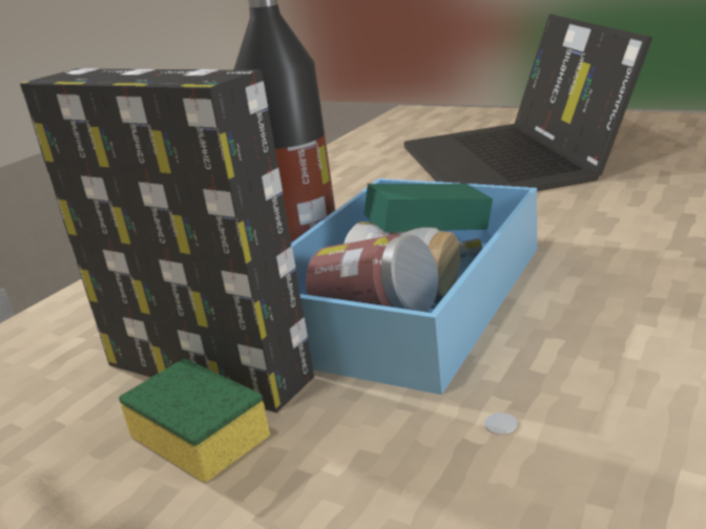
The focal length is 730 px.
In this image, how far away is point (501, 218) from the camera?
0.84m

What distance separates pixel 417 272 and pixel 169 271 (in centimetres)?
21.6

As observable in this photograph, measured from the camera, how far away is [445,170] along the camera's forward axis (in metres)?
1.09

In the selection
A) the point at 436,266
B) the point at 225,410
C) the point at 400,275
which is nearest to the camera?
the point at 225,410

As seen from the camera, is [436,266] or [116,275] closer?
[116,275]

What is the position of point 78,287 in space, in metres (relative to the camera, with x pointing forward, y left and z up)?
(0.898, 0.330, -0.027)

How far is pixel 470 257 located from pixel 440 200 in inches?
4.56

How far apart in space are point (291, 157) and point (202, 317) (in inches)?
9.47

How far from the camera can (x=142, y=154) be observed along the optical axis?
563mm

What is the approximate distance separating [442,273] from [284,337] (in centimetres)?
19.7

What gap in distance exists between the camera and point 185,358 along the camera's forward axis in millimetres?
647

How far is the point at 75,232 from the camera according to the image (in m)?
0.65

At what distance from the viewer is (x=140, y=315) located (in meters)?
0.66

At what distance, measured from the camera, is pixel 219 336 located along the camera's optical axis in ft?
2.00

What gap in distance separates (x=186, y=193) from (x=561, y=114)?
0.75 metres

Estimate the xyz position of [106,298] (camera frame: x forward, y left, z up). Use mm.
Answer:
(671, 222, -31)

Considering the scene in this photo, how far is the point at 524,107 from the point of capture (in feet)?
4.12

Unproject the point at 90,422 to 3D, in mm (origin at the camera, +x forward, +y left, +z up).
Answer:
(637, 224, -135)

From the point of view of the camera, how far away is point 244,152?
53.5 cm

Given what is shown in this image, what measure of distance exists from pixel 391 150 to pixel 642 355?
724 mm

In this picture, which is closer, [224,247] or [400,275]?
[224,247]

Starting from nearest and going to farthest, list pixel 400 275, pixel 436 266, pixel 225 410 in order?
pixel 225 410
pixel 400 275
pixel 436 266
